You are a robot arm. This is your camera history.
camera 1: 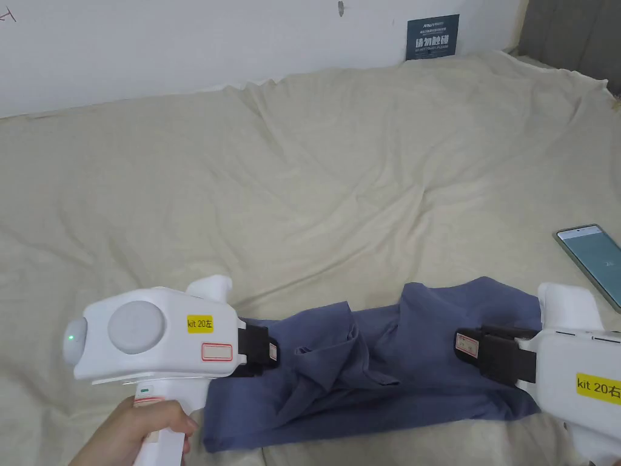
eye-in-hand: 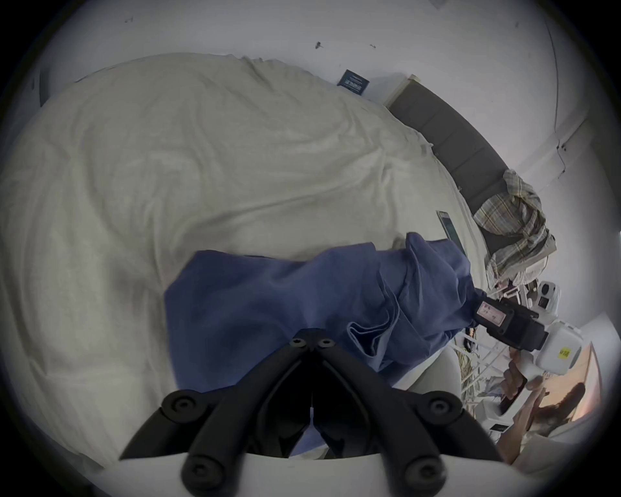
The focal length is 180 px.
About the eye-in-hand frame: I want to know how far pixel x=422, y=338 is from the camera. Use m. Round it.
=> 0.17
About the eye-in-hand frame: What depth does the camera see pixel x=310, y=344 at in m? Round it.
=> 0.09
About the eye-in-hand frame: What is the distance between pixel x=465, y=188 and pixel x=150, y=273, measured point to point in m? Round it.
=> 0.96
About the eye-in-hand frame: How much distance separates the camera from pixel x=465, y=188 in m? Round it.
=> 0.58
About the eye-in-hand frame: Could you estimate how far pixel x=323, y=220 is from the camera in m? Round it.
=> 0.22
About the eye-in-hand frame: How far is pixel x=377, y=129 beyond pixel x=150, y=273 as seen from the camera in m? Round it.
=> 0.37
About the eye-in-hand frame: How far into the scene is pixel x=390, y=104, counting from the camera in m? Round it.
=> 0.86
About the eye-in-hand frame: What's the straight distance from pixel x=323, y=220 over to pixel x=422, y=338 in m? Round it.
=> 0.18
